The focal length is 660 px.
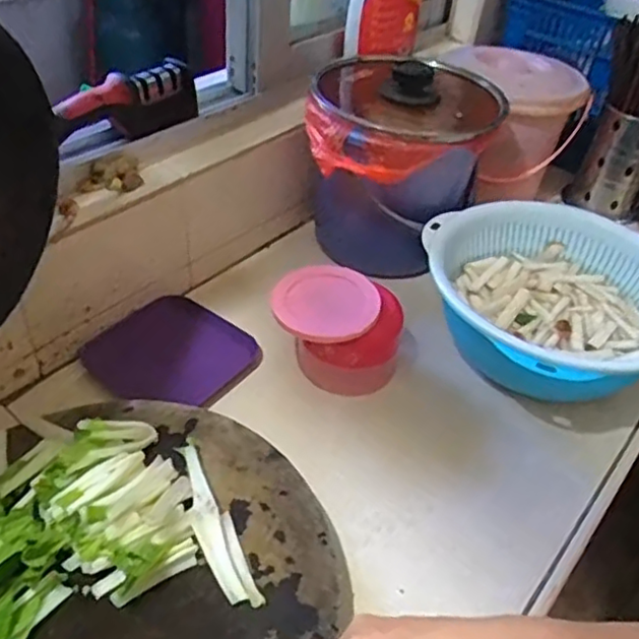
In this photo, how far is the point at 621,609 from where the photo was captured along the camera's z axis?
57.73 inches

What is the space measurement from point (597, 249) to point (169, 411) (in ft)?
1.703

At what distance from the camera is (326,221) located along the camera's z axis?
85.1 centimetres

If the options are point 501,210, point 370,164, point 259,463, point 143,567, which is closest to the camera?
point 143,567

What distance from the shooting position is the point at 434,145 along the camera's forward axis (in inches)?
27.04

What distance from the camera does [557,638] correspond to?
0.351 m

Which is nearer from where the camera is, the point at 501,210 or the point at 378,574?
the point at 378,574

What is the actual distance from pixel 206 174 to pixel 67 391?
0.891 ft

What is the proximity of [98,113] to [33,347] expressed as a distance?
0.236 meters

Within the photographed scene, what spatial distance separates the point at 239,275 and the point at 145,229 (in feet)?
0.581

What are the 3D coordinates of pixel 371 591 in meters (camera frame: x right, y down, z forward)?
(0.042, 0.219, 0.527)

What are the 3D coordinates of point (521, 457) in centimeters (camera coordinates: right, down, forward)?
(19.3, 13.2, 63.0)

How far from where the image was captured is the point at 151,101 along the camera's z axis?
0.682 metres

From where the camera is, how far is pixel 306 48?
2.783 feet

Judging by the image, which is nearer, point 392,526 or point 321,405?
point 392,526

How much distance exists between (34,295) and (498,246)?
51.7cm

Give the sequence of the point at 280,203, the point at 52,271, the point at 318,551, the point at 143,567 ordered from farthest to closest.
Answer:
the point at 280,203 → the point at 52,271 → the point at 318,551 → the point at 143,567

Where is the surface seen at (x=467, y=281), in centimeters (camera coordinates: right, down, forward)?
(16.6, -4.2, 73.9)

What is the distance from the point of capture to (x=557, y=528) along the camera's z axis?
22.77 inches

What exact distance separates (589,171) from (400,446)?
613 millimetres

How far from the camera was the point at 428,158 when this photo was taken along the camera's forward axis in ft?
2.272

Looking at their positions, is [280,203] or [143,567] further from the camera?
[280,203]

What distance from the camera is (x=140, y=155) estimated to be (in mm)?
669
